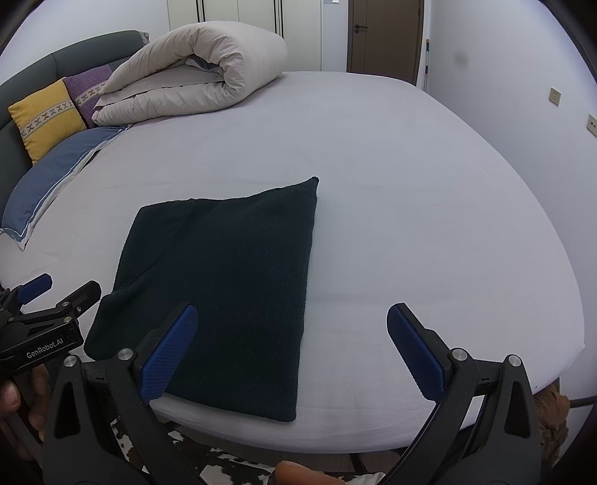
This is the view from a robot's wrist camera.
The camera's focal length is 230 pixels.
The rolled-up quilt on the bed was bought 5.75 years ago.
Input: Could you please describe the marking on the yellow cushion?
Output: The yellow cushion has a pale patterned band running across it.
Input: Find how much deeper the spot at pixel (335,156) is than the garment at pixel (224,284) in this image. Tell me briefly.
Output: About 21.7 cm further away.
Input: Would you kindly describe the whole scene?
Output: The photo shows a bedroom with a large bed covered by a pale sheet, and a dark piece of fabric lies flat near the front. Pillows and a rolled-up quilt sit towards the head and far side of the bed, with a brown door in the background. Black gripper jaws with blue pads reach in from the bottom of the view.
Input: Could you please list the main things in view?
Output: Bed, dark folded fabric, pillows, rolled quilt, door, grippers
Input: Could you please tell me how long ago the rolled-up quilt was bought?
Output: The rolled-up quilt was bought 5.75 years ago.
